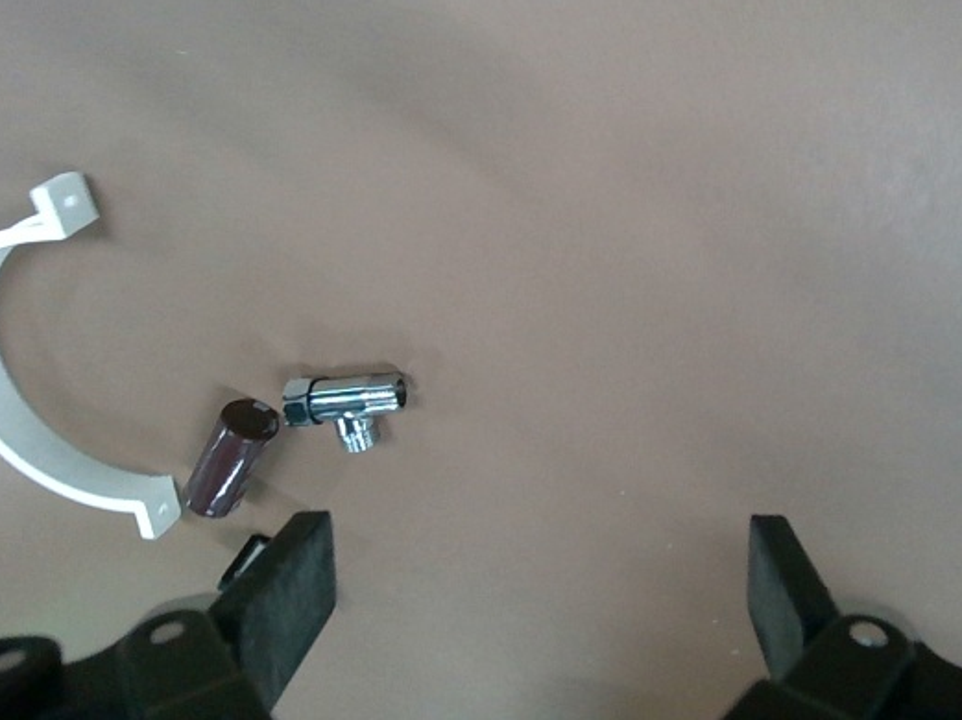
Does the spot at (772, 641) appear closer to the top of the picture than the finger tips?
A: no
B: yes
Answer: A
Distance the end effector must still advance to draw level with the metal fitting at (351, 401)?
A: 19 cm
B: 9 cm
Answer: A
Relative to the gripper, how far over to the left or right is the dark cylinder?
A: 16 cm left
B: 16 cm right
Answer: A
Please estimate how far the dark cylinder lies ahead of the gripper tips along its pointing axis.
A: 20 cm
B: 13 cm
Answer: A
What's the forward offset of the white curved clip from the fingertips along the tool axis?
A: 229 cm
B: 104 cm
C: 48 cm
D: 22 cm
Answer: D
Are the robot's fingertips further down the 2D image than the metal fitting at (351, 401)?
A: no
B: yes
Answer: B
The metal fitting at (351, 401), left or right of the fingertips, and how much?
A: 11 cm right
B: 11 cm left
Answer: B
